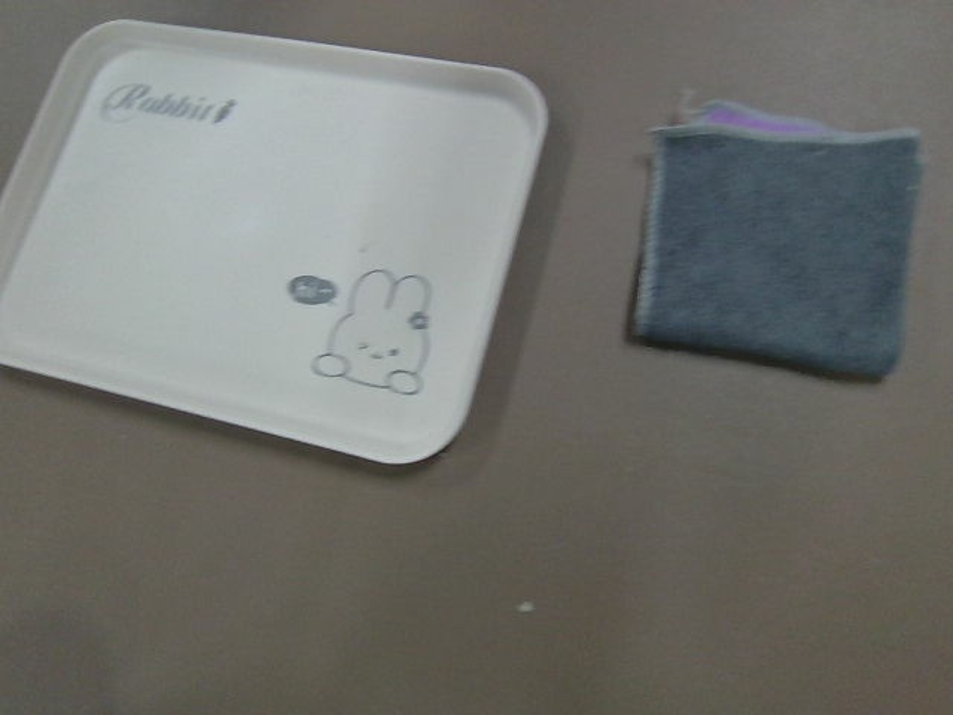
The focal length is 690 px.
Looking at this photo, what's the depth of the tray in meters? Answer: About 0.399 metres.
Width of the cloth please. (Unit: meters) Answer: About 0.123 metres.
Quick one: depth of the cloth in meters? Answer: About 0.336 metres.
